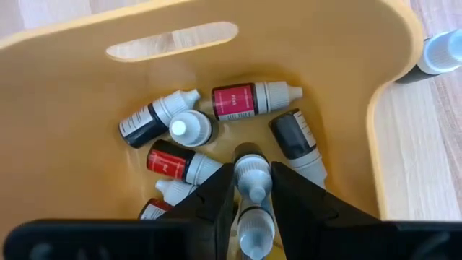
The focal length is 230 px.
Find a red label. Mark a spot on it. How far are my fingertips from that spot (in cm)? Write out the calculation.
Where the fingertips would meet: pixel (254, 173), depth: about 11.0 cm
Red label: pixel (166, 163), depth: about 12.8 cm
Ahead = object depth - fingertip depth = 12.8 - 11.0 = 1.8 cm
Right of the fingertips: about -4.7 cm
Down from the fingertips: about -0.2 cm
Straight-line distance = sqrt(ahead^2 + right^2 + down^2) = sqrt(1.8^2 + (-4.7)^2 + (-0.2)^2) = 5.0 cm
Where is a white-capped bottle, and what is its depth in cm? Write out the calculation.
Location: (146, 123)
Edge pixels: (122, 137), (198, 94)
Span in the image = sqrt((198 - 122)^2 + (137 - 94)^2) = 87 px
Actual span: about 4.8 cm
Distance from the camera = focal length * actual span / span in the image = 230 * 4.8 / 87 = 12.7 cm
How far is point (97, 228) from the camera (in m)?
0.034
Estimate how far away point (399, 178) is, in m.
0.139
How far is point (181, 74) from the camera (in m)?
0.117
